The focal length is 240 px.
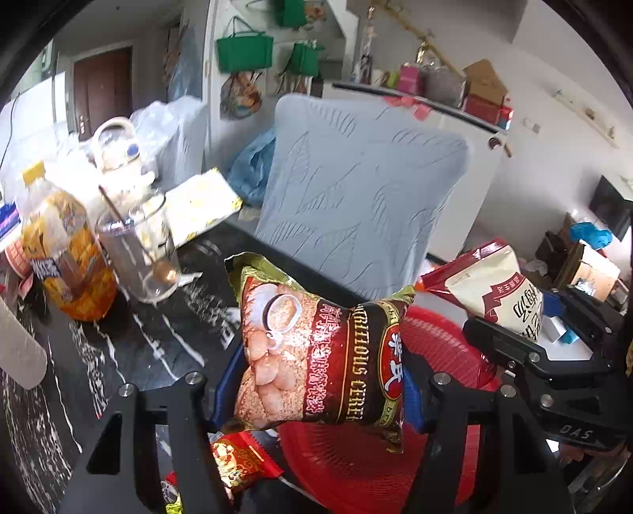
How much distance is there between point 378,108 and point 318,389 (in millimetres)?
565

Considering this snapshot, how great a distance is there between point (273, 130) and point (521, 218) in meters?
2.444

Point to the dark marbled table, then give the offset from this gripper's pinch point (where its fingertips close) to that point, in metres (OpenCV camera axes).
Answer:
[138, 336], offset (-0.192, 0.040, 0.075)

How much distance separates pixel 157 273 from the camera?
22.5 cm

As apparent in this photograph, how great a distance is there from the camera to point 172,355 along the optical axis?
7.85 inches

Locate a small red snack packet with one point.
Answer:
(241,459)

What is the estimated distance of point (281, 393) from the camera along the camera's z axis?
0.067 metres

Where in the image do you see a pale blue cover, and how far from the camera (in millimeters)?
(356, 197), 483 millimeters

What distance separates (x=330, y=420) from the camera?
65 millimetres

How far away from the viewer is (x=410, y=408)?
6.8cm

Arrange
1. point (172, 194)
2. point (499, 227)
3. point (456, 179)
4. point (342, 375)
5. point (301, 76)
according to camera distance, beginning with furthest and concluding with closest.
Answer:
point (499, 227) > point (301, 76) > point (456, 179) > point (172, 194) > point (342, 375)

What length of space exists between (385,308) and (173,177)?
580 mm

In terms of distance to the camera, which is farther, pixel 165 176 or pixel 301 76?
pixel 301 76

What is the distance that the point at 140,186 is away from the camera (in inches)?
12.16

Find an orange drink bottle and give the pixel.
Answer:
(68,256)

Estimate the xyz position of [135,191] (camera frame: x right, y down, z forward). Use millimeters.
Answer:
(-293, -125, 303)

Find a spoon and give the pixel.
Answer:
[164, 271]

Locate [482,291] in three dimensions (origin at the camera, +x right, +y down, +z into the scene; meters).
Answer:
(0.088, 0.012, 0.106)

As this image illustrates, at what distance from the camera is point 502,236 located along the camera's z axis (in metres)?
1.993

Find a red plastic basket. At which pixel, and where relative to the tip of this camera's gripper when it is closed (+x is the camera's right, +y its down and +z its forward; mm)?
(435,340), offset (109, 31, 64)

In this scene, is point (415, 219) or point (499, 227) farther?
point (499, 227)

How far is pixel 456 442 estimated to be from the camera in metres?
0.043

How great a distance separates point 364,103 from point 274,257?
42.4 cm
